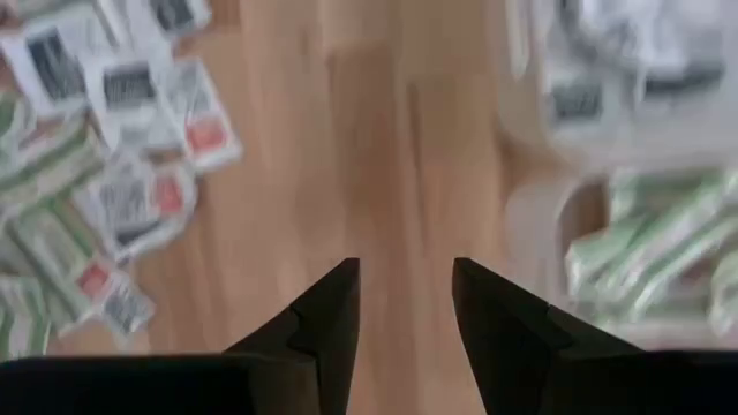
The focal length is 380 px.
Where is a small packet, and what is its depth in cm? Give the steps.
Pixel: (213, 148)
Endpoints: (174, 62), (221, 165)
Apparent size = √((221 - 174)² + (165 - 62)²) = 113 px
Real size ≈ 6.2 cm
Distance from the camera = focal length × real size / apparent size = 380 × 6.2 / 113 = 20.8 cm
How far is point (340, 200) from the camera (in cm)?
21.6
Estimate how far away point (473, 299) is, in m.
0.09
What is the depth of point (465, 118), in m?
0.21
